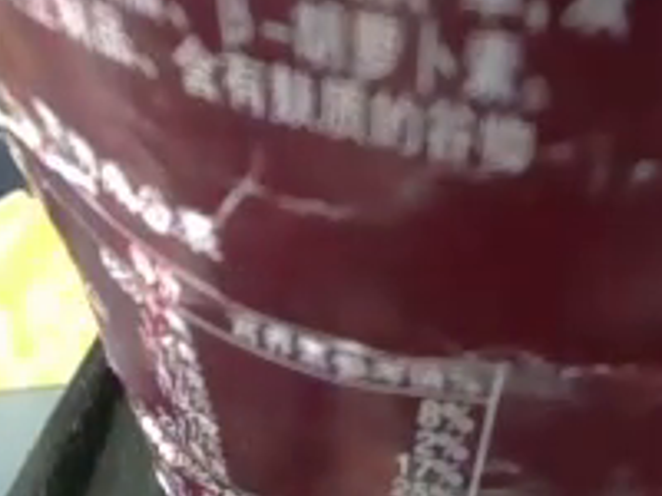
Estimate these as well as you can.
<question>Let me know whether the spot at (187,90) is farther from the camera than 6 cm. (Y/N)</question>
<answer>N</answer>
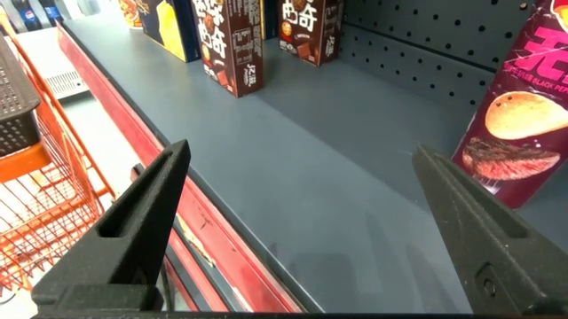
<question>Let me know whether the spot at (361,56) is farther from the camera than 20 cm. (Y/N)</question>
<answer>Y</answer>
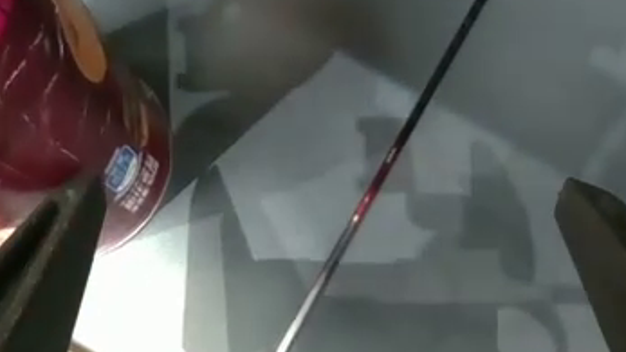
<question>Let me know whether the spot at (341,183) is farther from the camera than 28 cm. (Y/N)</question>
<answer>N</answer>
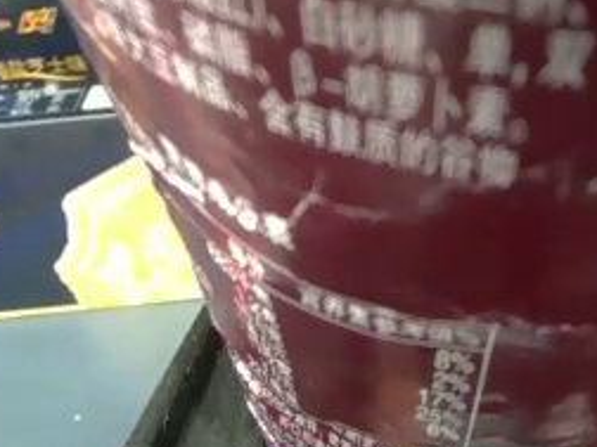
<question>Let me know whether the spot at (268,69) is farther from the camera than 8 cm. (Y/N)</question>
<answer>N</answer>
